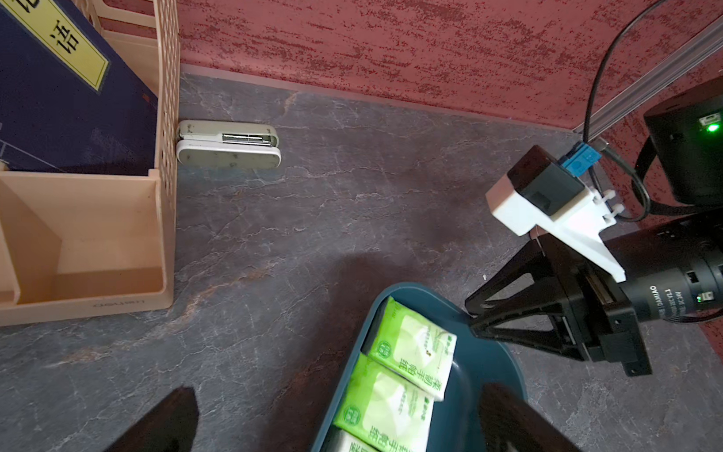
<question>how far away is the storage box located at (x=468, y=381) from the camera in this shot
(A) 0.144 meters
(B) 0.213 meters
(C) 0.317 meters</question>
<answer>(C) 0.317 meters</answer>
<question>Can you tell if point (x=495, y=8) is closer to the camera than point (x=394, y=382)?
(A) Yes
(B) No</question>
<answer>(B) No</answer>
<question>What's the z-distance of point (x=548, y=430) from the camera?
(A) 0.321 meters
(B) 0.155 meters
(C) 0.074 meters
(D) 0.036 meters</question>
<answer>(C) 0.074 meters</answer>
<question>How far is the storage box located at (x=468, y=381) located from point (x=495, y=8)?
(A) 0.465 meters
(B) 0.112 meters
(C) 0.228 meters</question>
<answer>(A) 0.465 meters</answer>
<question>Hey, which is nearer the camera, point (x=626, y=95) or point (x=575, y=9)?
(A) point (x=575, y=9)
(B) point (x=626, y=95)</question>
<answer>(A) point (x=575, y=9)</answer>
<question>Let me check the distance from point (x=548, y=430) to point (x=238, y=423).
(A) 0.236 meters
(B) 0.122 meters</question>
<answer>(A) 0.236 meters</answer>
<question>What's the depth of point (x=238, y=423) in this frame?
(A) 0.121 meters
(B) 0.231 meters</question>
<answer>(B) 0.231 meters</answer>
